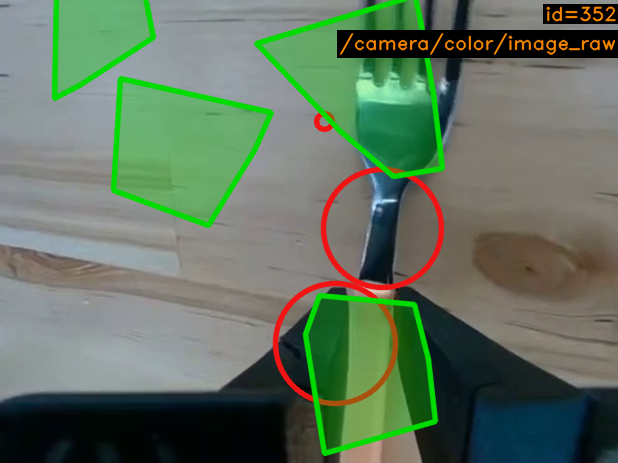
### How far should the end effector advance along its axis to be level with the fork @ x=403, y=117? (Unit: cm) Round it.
1 cm

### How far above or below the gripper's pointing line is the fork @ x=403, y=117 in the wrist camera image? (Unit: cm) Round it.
5 cm up

